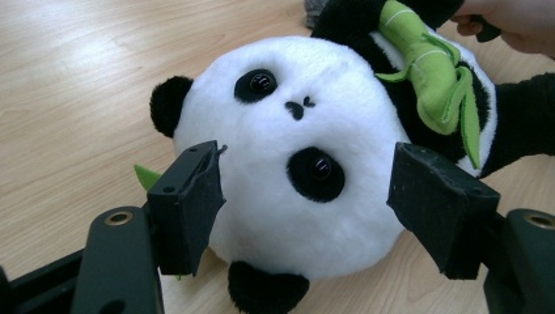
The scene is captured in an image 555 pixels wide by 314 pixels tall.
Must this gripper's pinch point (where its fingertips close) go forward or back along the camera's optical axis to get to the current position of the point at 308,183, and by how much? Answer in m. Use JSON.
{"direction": "forward", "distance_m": 0.021}

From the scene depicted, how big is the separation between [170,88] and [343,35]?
106 millimetres

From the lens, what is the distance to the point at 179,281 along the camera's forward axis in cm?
16.5

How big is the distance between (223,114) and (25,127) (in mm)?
165

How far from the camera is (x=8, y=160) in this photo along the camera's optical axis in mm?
186

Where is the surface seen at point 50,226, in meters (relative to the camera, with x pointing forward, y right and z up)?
(0.168, -0.135, -0.042)

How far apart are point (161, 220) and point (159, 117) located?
3.85 inches

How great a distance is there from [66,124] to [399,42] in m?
0.23

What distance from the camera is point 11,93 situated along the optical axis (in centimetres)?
21.6

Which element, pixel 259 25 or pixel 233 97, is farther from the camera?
pixel 259 25

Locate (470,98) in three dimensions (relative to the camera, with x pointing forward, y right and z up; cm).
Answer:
(12.2, 8.4, 2.5)

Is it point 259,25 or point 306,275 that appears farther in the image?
point 259,25

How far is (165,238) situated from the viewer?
71 mm

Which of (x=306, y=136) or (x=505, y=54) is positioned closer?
(x=306, y=136)

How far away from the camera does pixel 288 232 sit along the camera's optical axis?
13.2 centimetres

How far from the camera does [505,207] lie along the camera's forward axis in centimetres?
24.4

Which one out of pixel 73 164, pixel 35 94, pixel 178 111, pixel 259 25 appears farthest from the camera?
pixel 259 25

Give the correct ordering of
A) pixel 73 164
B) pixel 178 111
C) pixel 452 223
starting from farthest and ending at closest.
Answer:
pixel 73 164 > pixel 178 111 > pixel 452 223

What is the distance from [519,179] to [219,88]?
291mm

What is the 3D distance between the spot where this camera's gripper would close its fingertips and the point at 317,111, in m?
0.03

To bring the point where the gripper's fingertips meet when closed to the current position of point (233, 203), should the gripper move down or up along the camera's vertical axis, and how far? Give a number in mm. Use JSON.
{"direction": "down", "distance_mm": 20}

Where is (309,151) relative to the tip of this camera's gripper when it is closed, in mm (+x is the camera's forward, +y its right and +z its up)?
(21, 5, 5)

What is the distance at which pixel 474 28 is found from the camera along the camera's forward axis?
0.32 m

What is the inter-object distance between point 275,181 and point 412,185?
6.1cm

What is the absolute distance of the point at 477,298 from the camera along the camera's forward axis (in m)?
0.19

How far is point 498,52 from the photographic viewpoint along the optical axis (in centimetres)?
40.8

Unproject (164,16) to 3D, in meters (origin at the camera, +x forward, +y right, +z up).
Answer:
(0.309, -0.124, 0.154)
